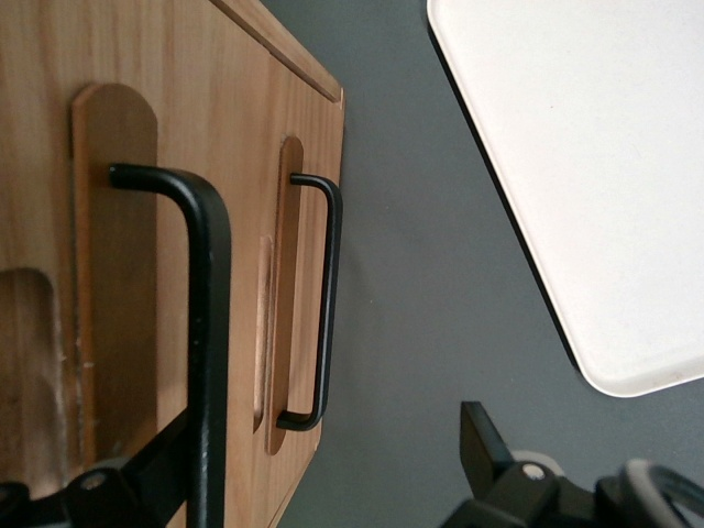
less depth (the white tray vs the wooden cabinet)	the wooden cabinet
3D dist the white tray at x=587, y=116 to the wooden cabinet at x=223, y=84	289 millimeters
